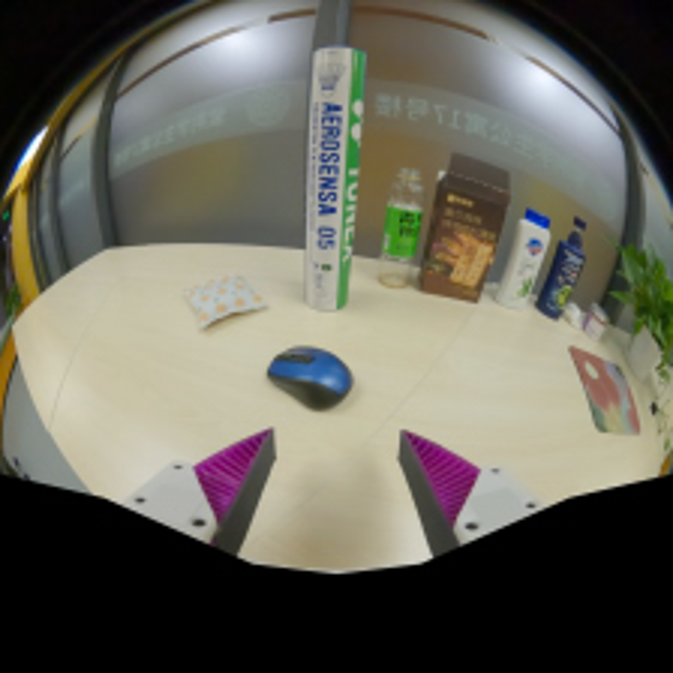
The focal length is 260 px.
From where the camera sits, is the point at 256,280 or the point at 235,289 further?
the point at 256,280

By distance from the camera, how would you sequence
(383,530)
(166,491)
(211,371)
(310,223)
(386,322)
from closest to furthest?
(166,491)
(383,530)
(211,371)
(310,223)
(386,322)

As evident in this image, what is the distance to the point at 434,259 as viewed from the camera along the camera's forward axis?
0.408 m

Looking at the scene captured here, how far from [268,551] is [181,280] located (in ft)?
1.592

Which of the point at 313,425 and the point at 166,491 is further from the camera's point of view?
the point at 313,425

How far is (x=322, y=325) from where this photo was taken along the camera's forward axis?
0.363 metres

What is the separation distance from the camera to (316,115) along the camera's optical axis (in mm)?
218

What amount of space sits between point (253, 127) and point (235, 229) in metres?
0.301

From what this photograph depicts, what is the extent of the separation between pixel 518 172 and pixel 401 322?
50.1 cm

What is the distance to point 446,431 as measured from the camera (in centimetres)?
24.1

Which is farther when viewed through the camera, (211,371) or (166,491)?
(211,371)

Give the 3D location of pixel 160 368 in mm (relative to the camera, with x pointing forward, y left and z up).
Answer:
(281, 227, -42)

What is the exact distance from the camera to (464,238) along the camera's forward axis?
0.372m

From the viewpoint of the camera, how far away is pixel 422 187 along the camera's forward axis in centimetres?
35.0

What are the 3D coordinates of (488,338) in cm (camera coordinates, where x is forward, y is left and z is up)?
(36.3, -23.6, -0.4)

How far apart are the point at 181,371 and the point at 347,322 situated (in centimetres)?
23.2

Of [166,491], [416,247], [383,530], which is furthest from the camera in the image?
[416,247]

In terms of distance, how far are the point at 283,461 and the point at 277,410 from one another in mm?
57

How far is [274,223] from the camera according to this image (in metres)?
0.634

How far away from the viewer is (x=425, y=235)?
566 mm

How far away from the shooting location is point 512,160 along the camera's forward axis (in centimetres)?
39.8

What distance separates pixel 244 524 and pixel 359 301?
0.364 meters

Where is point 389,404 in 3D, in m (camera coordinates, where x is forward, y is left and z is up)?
(0.268, -0.055, -0.072)
